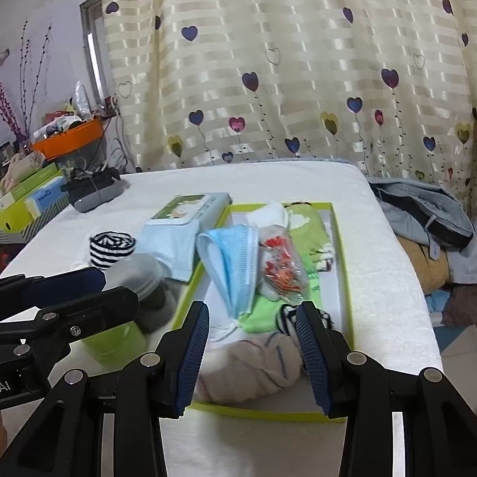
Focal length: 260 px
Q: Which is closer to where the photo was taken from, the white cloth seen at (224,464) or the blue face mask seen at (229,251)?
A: The white cloth is nearer.
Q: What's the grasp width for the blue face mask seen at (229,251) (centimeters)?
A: Close to 4.7 cm.
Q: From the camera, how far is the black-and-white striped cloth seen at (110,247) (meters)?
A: 0.347 m.
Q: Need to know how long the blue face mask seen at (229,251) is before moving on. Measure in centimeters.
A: Maybe 7.9 cm.
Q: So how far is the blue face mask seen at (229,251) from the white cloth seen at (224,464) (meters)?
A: Approximately 0.181 m.
